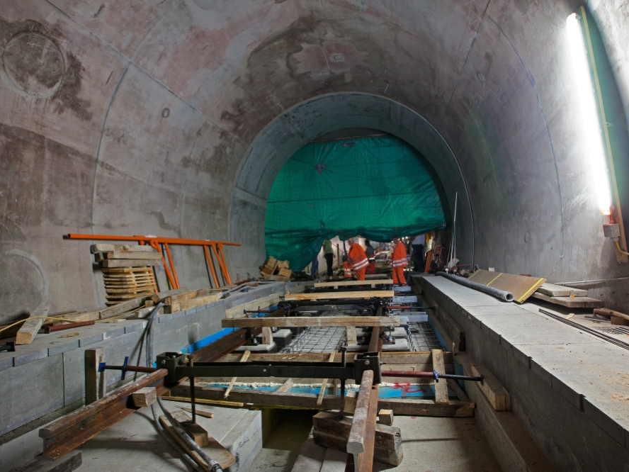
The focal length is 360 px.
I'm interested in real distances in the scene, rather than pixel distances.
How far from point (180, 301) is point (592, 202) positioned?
5.65 m

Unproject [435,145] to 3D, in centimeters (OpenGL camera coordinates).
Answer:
(350, 261, -1033)

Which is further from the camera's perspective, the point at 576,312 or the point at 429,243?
the point at 429,243

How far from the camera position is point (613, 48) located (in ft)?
11.1

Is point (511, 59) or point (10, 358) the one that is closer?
point (10, 358)

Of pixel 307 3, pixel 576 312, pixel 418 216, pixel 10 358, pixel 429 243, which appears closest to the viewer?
pixel 10 358

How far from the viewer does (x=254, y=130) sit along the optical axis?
10.1 meters

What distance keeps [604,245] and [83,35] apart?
23.4 feet

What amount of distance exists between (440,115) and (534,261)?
4343 mm

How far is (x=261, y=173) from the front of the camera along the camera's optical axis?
11.9m

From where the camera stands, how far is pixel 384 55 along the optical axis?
7746mm

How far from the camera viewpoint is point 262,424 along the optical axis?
4.04 metres

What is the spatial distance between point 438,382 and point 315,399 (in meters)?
1.19

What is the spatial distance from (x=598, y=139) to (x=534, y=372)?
2.72 meters

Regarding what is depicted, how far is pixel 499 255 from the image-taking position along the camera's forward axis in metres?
7.28

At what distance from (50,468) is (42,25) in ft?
16.7

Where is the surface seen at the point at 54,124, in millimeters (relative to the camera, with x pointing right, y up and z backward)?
(-3746, 1610, -5393)

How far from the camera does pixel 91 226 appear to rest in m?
6.07

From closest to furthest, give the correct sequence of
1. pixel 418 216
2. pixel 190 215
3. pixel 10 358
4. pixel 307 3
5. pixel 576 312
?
1. pixel 10 358
2. pixel 576 312
3. pixel 307 3
4. pixel 190 215
5. pixel 418 216

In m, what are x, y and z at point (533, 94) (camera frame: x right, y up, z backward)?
(2.93, 1.89, -4.71)

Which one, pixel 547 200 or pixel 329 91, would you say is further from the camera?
pixel 329 91

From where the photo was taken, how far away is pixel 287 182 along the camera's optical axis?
1334cm

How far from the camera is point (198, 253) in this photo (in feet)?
29.1
